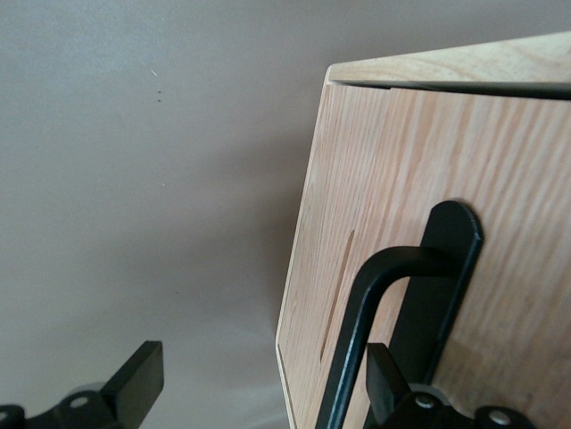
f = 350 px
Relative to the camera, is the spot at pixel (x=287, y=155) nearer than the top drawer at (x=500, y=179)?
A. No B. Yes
A. No
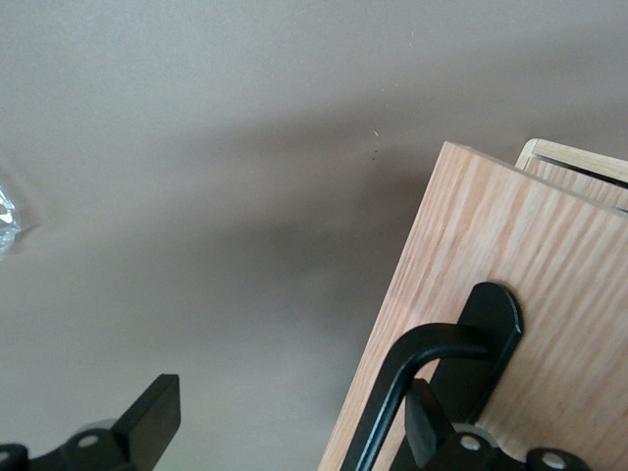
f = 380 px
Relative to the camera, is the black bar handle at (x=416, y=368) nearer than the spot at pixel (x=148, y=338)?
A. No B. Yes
B. Yes
